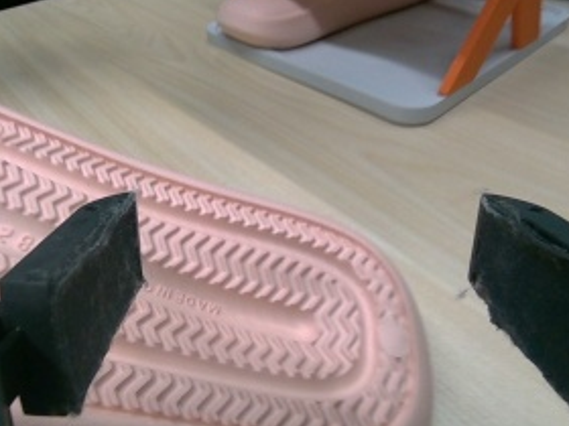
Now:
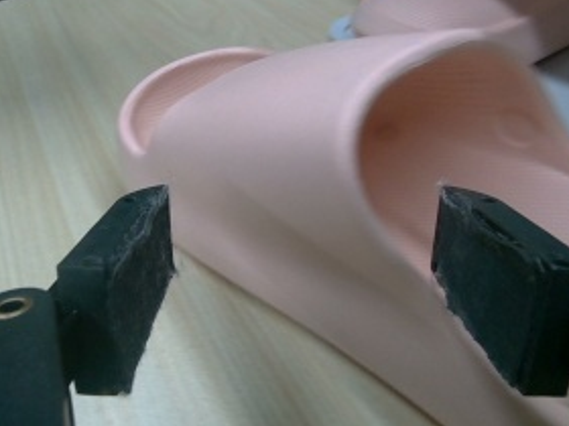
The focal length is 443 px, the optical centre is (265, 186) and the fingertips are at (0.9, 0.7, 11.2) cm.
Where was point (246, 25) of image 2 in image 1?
[154, 30]
